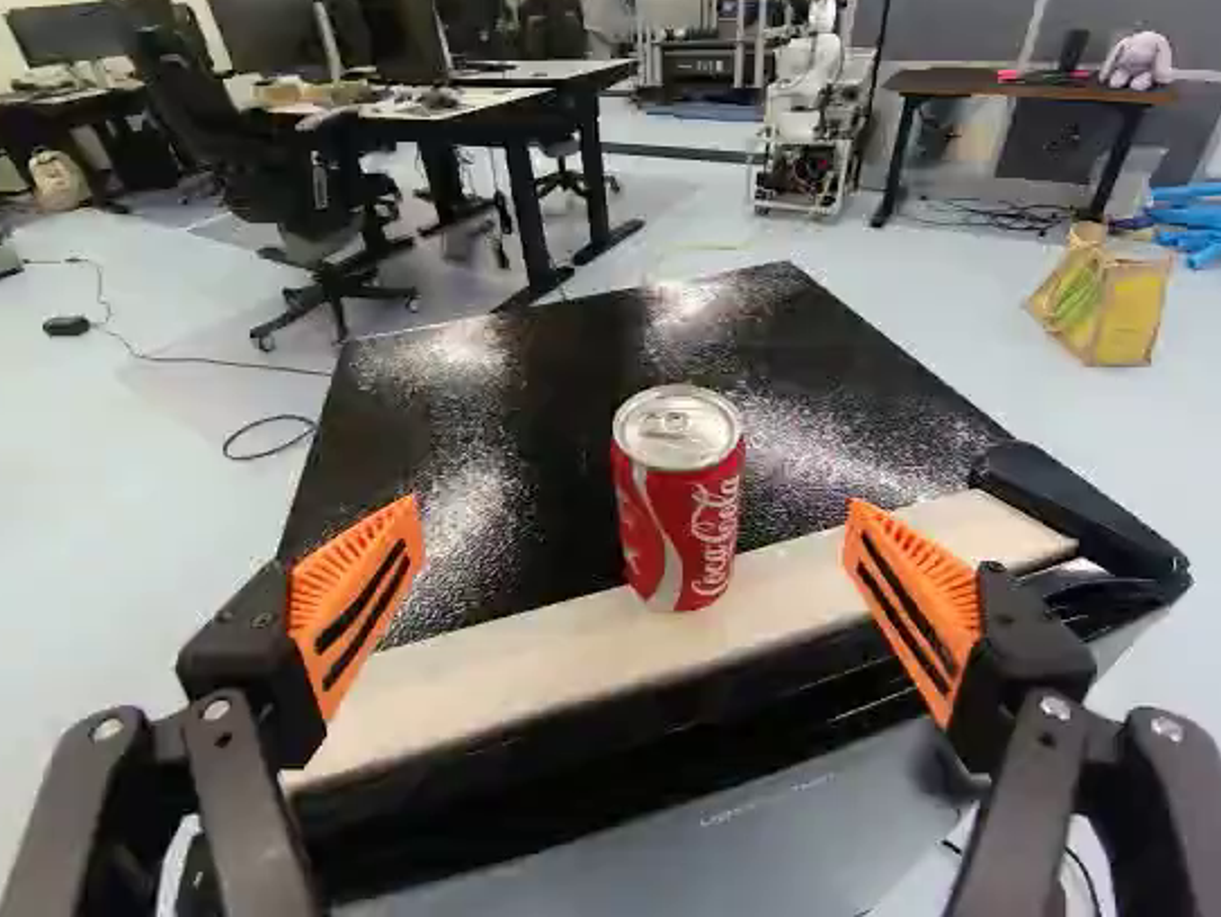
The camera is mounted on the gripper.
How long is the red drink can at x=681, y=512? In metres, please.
Maybe 0.113 metres.

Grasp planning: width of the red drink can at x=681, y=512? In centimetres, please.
5.4 centimetres, roughly.

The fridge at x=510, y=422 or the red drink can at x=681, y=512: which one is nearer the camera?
The red drink can is closer to the camera.

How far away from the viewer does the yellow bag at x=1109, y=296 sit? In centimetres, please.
Its depth is about 164.7 centimetres.

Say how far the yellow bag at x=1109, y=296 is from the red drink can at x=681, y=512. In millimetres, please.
About 2071 millimetres apart.

